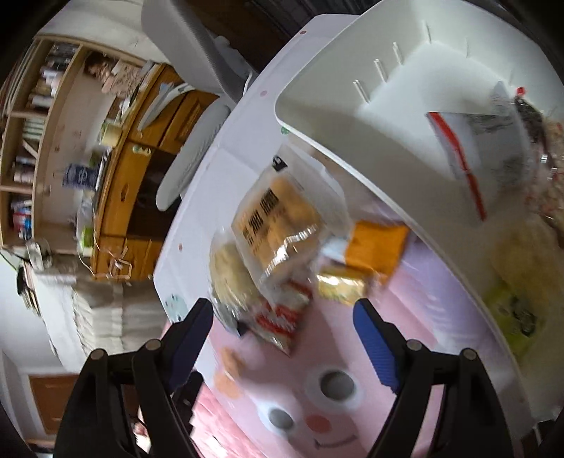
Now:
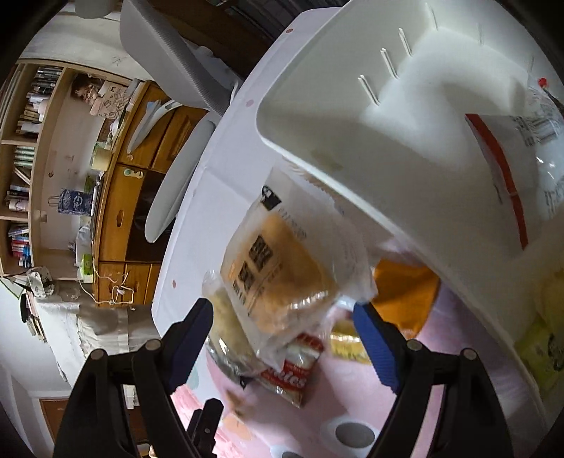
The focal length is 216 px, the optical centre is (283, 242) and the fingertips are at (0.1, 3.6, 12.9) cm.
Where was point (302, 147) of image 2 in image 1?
[309, 130]
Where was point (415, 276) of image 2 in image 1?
[387, 233]
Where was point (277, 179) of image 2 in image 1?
[285, 152]
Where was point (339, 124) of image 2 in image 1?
[336, 116]
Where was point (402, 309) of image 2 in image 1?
[376, 257]
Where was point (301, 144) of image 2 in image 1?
[308, 128]
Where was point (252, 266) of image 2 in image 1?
[261, 211]
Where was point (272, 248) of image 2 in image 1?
[278, 197]
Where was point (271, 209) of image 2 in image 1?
[279, 170]
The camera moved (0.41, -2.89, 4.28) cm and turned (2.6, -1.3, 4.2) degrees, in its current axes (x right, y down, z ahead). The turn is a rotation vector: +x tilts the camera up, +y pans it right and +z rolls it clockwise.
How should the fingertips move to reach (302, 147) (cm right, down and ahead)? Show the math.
Match in image 1: (309, 130)
Lens distortion: too large to triangulate
Estimated depth ≈ 12.4 cm
Right of the camera ≈ 1.2 cm
Down from the camera ≈ -5.9 cm
From the fingertips = (right, down, depth) − fingertips = (1.2, -5.9, 12.4) − (0.1, 3.6, 12.9) = (1.1, -9.5, -0.5) cm
Between the fingers? no
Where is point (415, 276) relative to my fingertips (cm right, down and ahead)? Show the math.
Match in image 1: (387, 233)
Lens distortion: too large to triangulate
Estimated depth ≈ 11.6 cm
Right of the camera ≈ 8.3 cm
Down from the camera ≈ 2.1 cm
From the fingertips = (right, down, depth) − fingertips = (8.3, 2.1, 11.6) − (0.1, 3.6, 12.9) = (8.2, -1.5, -1.3) cm
Between the fingers? no
